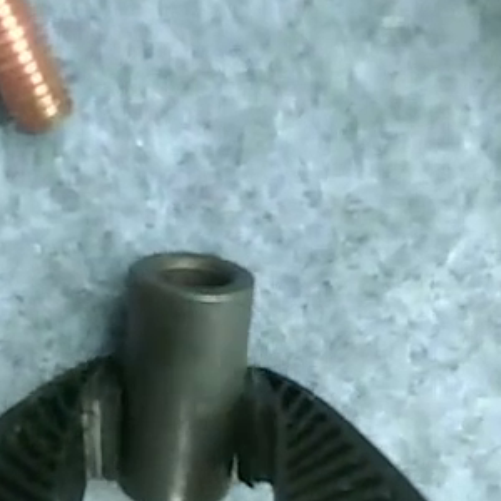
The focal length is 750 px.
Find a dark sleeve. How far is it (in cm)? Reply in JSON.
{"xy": [184, 366], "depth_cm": 10.2}
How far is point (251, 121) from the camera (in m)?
0.107
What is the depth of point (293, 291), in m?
0.115
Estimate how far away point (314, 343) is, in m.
0.118
